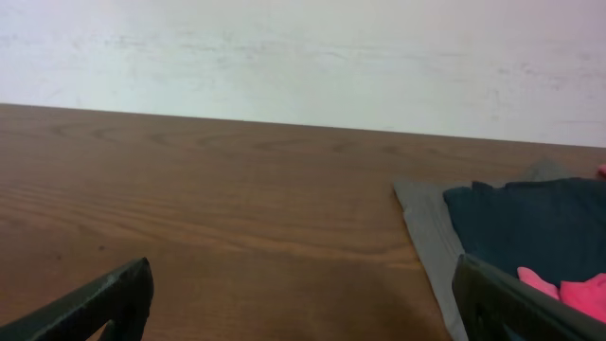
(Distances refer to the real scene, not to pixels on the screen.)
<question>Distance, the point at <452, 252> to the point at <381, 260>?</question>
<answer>8.2 cm</answer>
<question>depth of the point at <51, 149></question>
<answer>49.9 cm</answer>
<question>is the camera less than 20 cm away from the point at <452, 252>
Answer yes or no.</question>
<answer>no</answer>
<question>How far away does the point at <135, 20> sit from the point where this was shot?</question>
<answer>57.2 cm</answer>
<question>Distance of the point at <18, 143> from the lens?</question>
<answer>51.0 cm</answer>
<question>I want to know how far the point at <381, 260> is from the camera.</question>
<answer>32.2 cm</answer>
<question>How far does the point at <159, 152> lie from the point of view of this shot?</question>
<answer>50.3 cm</answer>
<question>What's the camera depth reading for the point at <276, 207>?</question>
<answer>39.0 cm</answer>
